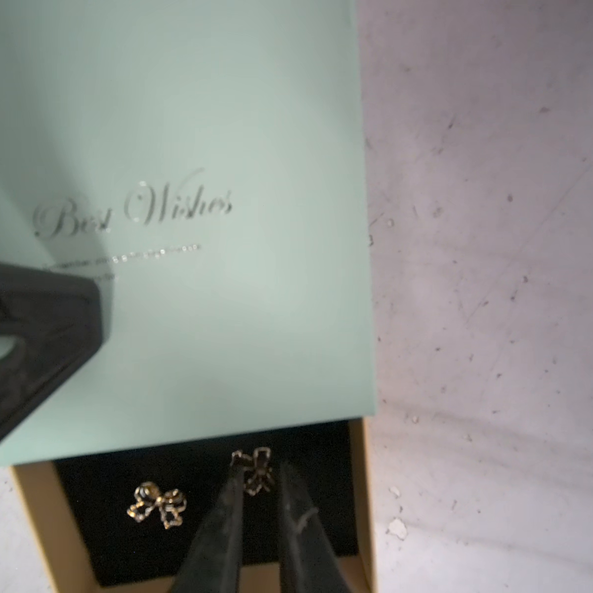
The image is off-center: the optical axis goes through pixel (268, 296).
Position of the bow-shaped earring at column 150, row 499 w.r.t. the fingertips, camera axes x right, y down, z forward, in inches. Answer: [-1.5, 0.5, 0.7]
